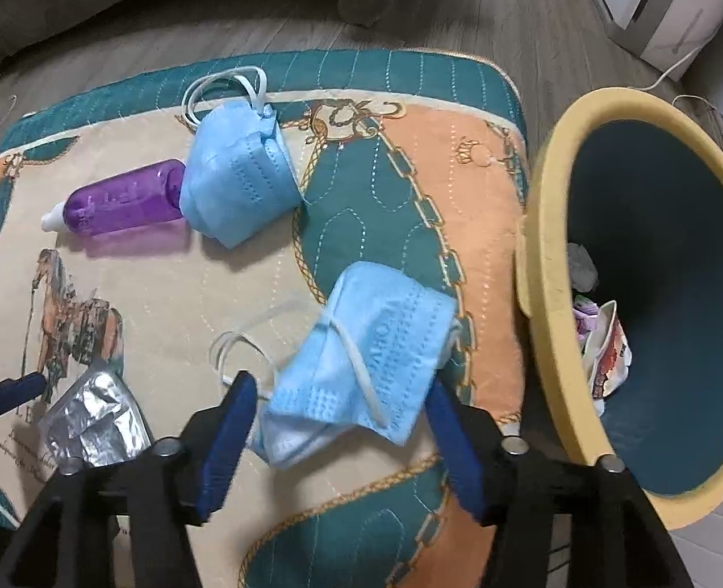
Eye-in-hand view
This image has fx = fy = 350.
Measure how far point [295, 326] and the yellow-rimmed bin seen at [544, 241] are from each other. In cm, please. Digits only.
11.0
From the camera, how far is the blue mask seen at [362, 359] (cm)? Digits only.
11.3
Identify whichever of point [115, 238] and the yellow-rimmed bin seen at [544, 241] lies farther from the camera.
point [115, 238]
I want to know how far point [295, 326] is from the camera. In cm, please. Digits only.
15.0
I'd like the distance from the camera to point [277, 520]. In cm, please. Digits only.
12.9
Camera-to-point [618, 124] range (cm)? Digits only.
15.0
